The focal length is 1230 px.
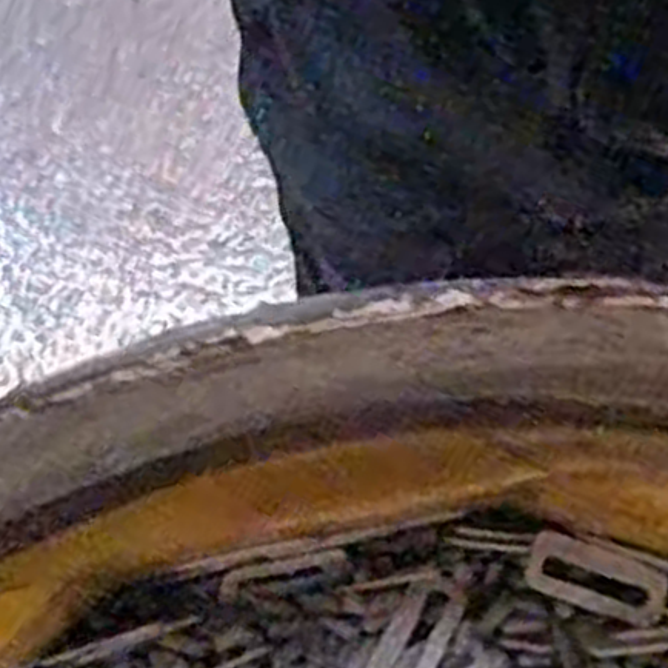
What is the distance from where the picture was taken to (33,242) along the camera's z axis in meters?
1.595

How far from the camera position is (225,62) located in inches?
66.08

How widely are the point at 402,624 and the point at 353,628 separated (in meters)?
0.022

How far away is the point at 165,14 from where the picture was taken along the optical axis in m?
1.675

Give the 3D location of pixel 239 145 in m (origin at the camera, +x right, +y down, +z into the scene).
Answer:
(-0.128, -0.253, 1.642)

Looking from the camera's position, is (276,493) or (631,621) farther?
(631,621)

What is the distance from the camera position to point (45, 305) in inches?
61.88

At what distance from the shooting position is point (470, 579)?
22.03 inches

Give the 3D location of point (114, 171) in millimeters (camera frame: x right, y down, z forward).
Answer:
(-292, -216, 1619)

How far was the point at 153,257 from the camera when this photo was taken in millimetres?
1602

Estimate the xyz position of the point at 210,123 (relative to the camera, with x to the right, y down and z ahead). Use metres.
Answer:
(-0.167, -0.283, 1.645)

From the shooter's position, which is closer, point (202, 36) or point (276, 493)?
point (276, 493)

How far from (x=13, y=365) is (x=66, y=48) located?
429mm

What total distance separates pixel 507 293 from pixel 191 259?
1.354 meters

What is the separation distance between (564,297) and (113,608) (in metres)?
0.336

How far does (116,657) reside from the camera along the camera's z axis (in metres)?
0.542

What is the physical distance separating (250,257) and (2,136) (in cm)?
35.8

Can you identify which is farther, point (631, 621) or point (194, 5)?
point (194, 5)

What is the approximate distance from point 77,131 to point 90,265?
0.595 feet

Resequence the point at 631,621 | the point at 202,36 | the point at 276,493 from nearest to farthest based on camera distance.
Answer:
the point at 276,493
the point at 631,621
the point at 202,36

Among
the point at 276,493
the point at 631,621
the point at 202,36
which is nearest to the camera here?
the point at 276,493

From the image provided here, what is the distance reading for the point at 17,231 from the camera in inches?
62.69

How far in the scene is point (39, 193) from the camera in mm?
1607
